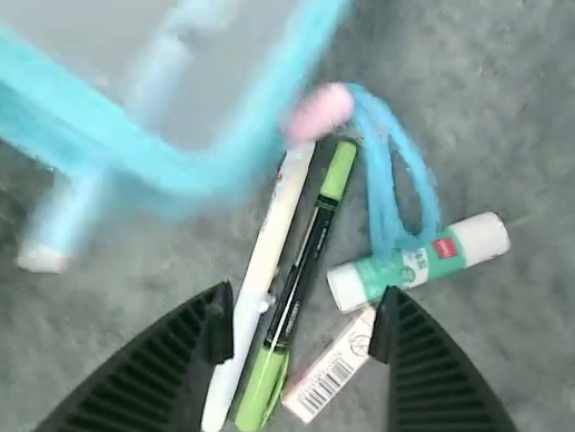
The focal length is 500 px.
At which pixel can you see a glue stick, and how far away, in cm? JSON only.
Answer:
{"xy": [416, 262], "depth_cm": 23.0}

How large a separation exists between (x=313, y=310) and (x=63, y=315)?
116mm

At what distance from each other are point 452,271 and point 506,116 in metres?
0.078

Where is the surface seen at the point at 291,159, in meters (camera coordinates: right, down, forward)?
(0.002, -0.026, 0.228)

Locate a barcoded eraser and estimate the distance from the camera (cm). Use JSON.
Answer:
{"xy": [328, 376], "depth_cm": 23.1}

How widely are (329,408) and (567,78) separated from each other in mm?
195

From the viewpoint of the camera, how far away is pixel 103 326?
0.763 feet

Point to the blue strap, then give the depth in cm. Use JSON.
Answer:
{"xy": [392, 183], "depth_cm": 23.7}

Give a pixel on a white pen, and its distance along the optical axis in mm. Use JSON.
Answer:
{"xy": [258, 288], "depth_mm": 229}

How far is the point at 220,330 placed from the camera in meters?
0.122

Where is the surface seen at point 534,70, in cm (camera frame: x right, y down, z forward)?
(11.7, -6.9, 24.1)

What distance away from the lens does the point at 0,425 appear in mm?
233

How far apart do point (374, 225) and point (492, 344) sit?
86 millimetres

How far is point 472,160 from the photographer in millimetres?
242

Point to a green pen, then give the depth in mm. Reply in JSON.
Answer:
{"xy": [304, 288], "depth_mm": 234}

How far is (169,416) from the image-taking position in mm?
89

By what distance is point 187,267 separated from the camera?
0.766 feet

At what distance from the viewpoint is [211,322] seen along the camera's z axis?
0.118 metres

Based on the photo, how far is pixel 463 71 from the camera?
0.238 m
